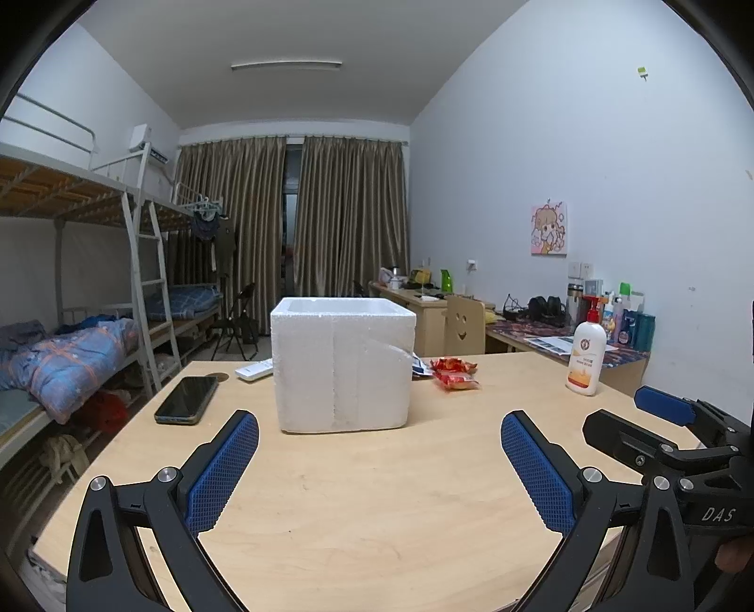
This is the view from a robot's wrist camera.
sensor-to-black phone distance:
38.5cm
pixel of the pump lotion bottle:
column 587, row 355
wooden table visible:
Yes
pixel of the white remote:
column 254, row 368
